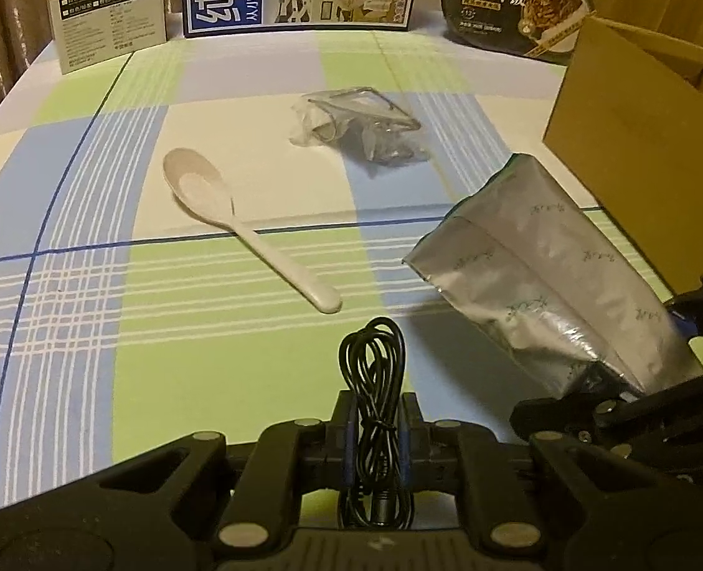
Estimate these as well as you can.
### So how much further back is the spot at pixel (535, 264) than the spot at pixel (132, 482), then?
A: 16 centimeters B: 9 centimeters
B

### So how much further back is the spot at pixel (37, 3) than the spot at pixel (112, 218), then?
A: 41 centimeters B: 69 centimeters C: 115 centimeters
B

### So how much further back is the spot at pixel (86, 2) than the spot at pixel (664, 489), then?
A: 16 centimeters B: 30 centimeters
B

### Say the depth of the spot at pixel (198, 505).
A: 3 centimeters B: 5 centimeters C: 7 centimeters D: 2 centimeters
C

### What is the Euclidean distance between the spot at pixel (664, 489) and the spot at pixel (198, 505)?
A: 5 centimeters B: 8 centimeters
B

